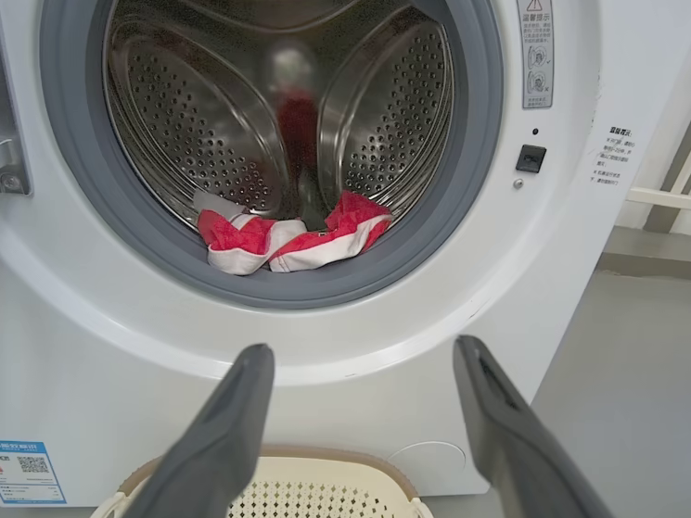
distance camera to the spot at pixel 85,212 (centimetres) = 35
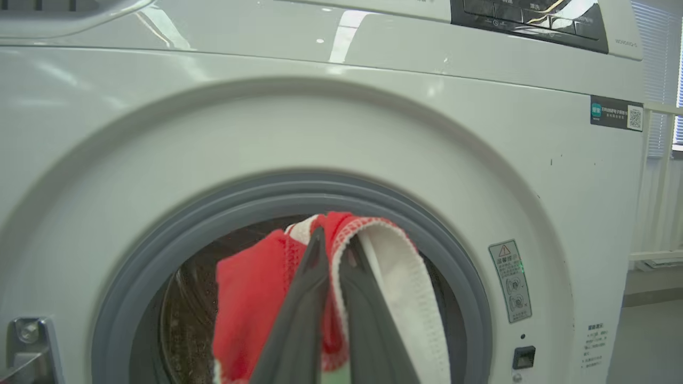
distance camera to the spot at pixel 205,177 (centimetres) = 17
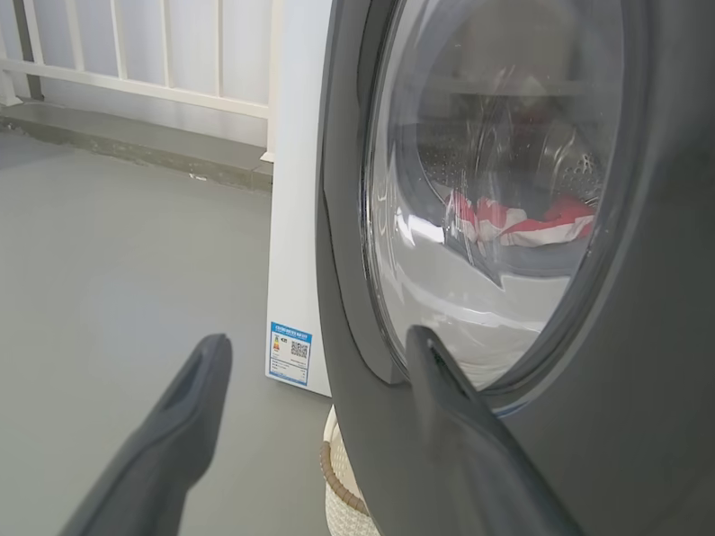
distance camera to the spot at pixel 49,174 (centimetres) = 124
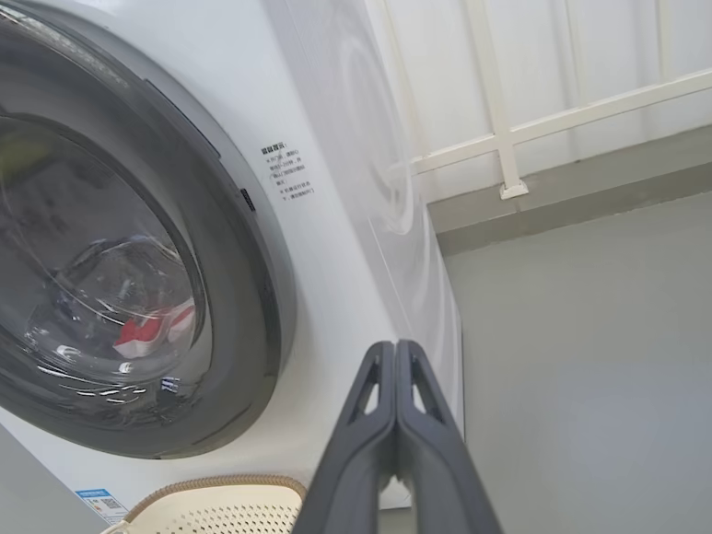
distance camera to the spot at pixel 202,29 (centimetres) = 31
